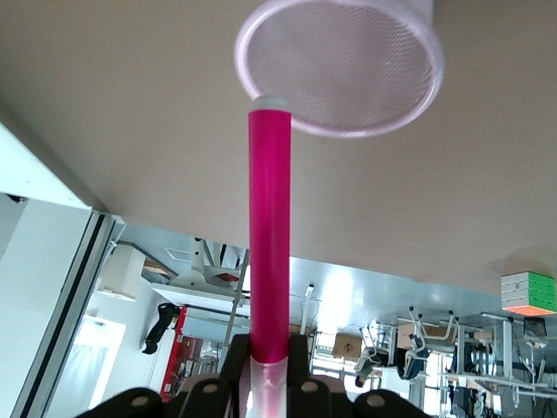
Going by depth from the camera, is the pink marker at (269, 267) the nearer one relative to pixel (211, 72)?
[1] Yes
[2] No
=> 1
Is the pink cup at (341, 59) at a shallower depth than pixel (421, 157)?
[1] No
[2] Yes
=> 2
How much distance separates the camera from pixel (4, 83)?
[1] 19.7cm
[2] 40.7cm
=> 2
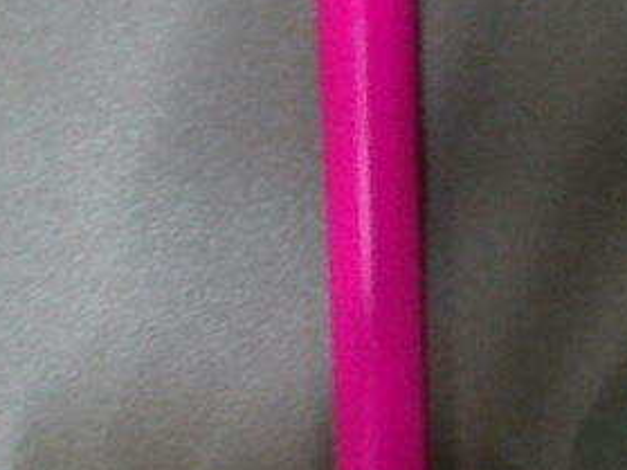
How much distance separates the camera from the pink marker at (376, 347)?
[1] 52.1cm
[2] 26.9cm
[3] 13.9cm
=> 3
